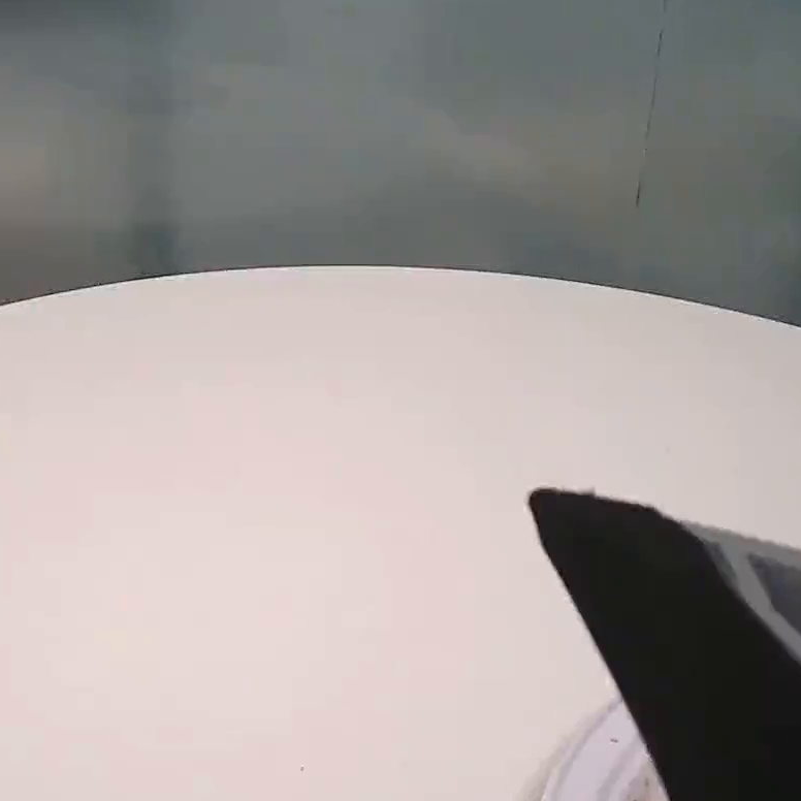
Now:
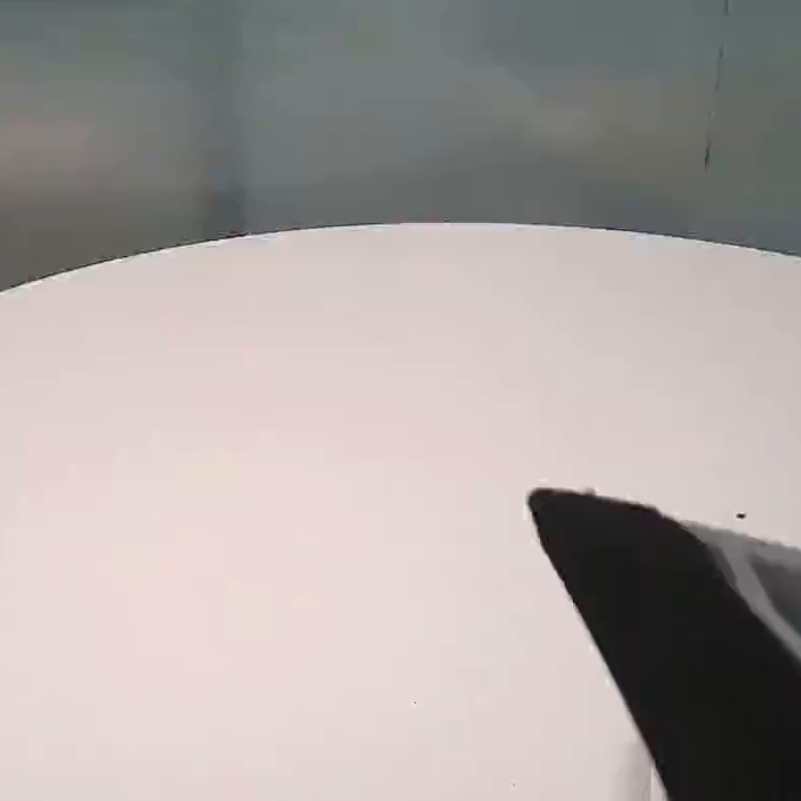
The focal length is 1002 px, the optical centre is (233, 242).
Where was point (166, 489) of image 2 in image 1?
[85, 522]
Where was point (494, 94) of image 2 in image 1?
[433, 132]
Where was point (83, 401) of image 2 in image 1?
[6, 430]
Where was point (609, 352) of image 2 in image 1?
[535, 389]
